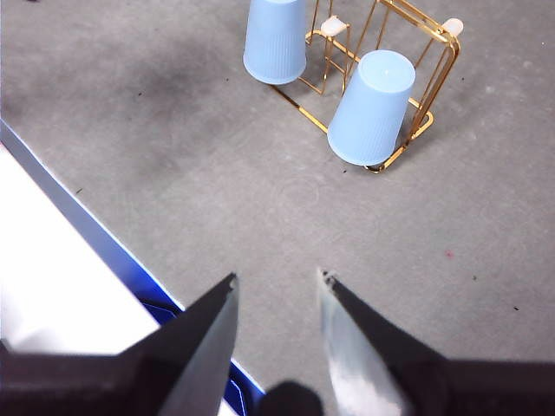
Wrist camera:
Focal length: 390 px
In the real scene, pixel (316, 62) and pixel (279, 343) are separated by 15.4 in, point to point.
In the real scene, pixel (148, 226) and pixel (355, 256) are separated by 9.6 in, point to point.
In the real scene, pixel (288, 96) and pixel (409, 106) are separated by 6.6 in, point to point.
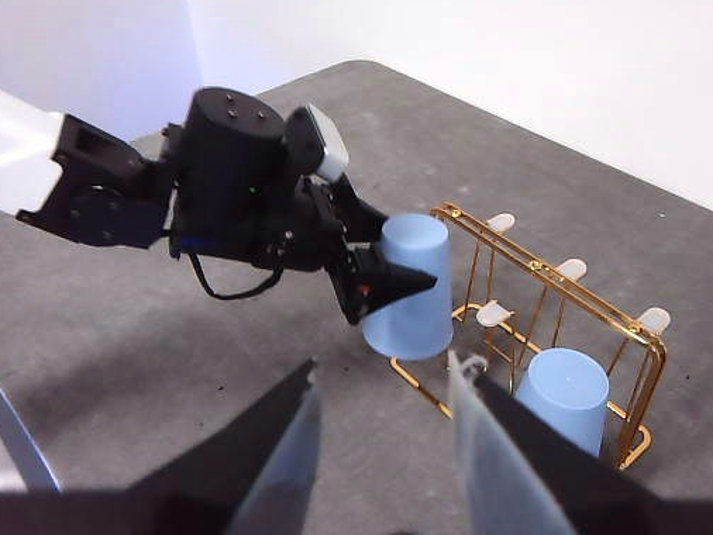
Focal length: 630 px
In the real scene, pixel (569, 431) and pixel (691, 90) are separated by 21.2 in, point to point.
In the real scene, pixel (209, 13) and pixel (324, 485) are separated by 50.1 in, point to point.
In the real scene, pixel (647, 237) and pixel (462, 199) are separated by 9.3 in, point to point.
